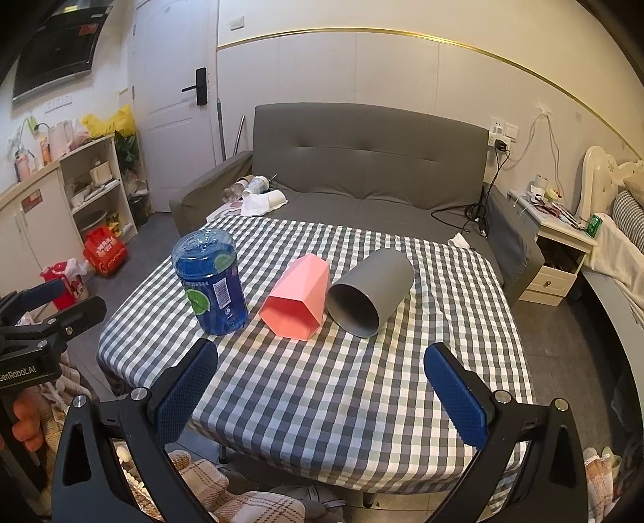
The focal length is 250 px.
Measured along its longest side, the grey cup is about 0.115m.
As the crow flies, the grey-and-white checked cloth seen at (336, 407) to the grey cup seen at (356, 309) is 0.124m.
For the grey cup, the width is 0.065m.
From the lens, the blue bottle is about 0.220m away.
